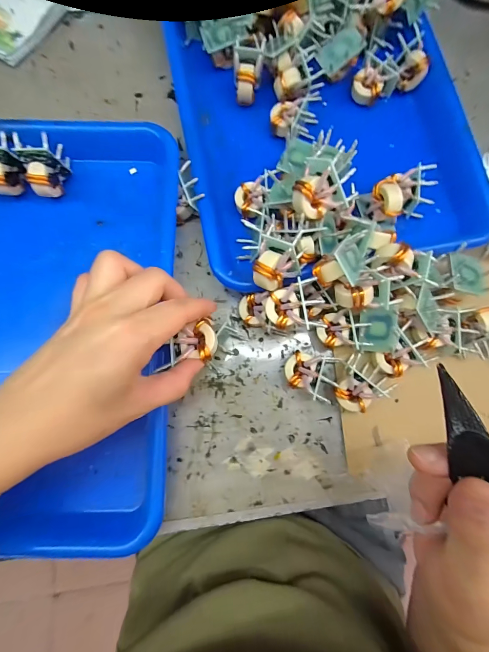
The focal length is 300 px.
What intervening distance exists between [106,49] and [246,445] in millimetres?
404

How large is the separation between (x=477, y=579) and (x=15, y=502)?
0.27 m

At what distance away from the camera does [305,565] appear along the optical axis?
11.45 inches

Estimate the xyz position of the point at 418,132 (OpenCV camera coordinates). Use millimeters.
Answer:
(166, -184, 285)

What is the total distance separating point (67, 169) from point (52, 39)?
156mm

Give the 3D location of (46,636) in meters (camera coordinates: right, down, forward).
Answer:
(-0.562, 0.884, 0.851)

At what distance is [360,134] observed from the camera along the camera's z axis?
11.75 inches

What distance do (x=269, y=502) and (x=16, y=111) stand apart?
41.9 cm

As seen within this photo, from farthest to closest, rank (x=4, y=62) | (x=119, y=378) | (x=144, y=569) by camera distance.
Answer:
(x=144, y=569), (x=4, y=62), (x=119, y=378)

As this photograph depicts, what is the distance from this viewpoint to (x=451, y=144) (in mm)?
272

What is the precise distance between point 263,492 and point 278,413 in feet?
0.21

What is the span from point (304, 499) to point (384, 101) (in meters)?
0.38

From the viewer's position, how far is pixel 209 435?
0.25m

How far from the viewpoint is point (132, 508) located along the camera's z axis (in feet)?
0.75

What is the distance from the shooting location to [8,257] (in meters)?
0.26

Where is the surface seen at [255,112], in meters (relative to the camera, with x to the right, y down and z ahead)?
(0.011, -0.209, 0.293)

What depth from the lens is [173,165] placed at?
249 millimetres

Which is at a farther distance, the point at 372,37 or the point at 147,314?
the point at 372,37

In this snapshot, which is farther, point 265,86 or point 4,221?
point 265,86

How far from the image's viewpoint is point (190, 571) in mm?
298

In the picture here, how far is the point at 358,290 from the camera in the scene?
0.708 feet

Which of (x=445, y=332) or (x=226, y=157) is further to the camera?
(x=226, y=157)

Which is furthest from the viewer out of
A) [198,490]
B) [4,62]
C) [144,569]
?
[144,569]
